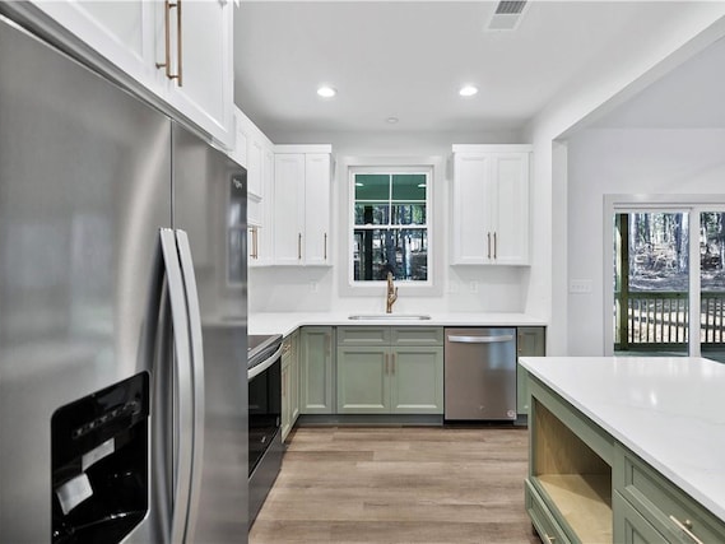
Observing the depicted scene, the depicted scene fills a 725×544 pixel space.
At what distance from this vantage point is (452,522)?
7.76ft

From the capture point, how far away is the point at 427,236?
4523 mm

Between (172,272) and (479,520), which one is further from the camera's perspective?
(479,520)

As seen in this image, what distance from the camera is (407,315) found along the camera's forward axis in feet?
14.4

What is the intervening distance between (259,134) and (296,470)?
2.43 m

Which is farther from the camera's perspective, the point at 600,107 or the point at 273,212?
the point at 273,212

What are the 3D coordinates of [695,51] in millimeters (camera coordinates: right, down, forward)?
(1538, -1019, 2084)

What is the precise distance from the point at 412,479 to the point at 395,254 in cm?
225

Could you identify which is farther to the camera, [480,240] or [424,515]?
[480,240]

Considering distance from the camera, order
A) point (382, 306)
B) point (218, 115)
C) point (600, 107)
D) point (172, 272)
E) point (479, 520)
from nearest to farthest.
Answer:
point (172, 272)
point (218, 115)
point (479, 520)
point (600, 107)
point (382, 306)

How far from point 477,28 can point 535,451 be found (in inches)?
86.7

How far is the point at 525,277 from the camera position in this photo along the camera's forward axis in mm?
4242

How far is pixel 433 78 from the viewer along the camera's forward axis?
10.4 feet

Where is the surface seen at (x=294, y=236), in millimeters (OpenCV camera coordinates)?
(-602, -320, 4168)

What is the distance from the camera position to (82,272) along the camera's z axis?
77cm

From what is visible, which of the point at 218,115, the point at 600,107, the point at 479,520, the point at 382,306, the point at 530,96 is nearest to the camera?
the point at 218,115

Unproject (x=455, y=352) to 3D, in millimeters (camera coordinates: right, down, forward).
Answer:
(762, 656, 3751)

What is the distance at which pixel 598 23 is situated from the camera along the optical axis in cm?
240

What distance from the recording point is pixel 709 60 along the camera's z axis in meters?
3.17

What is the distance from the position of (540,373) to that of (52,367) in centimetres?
182

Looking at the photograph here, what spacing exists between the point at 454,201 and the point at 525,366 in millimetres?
2241

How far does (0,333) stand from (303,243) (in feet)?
11.7

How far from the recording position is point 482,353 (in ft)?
12.2
